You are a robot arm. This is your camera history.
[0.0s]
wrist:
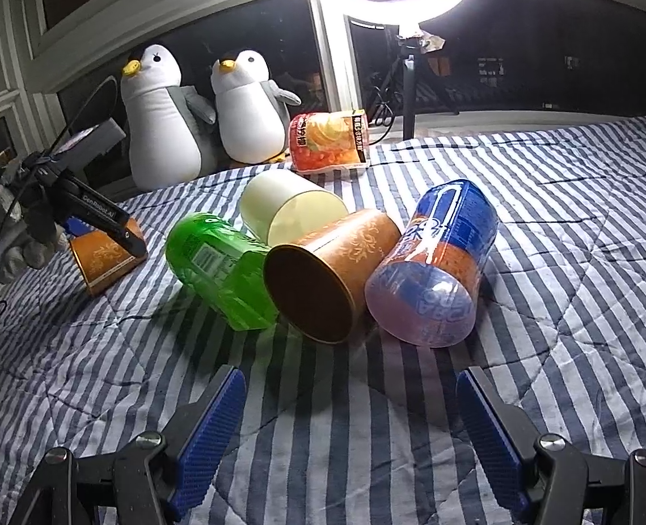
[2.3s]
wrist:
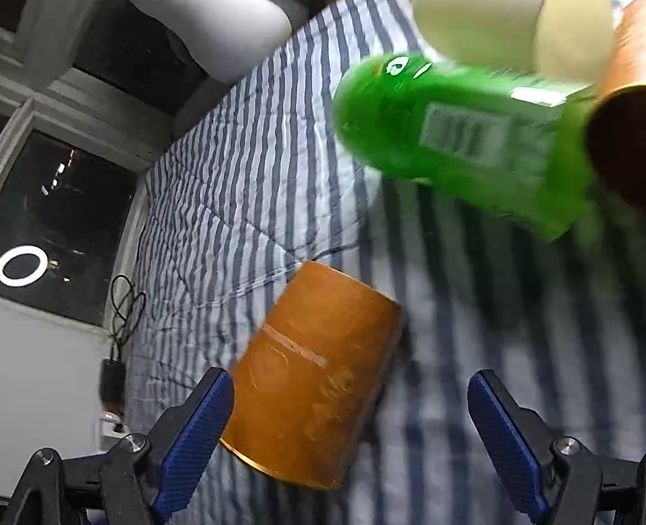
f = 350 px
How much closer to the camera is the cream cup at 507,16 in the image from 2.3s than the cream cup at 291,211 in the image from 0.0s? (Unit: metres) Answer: 0.16 metres
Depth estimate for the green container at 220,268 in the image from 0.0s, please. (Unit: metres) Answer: 0.23 metres
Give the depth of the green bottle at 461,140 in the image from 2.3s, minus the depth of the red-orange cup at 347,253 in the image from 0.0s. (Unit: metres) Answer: -0.10 metres
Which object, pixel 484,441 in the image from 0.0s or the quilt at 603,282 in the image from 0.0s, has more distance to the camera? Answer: the quilt at 603,282 in the image from 0.0s
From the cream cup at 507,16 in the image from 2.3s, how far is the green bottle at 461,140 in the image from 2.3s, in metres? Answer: 0.07 metres
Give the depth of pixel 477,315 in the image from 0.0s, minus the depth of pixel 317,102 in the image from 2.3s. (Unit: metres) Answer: -0.07 metres
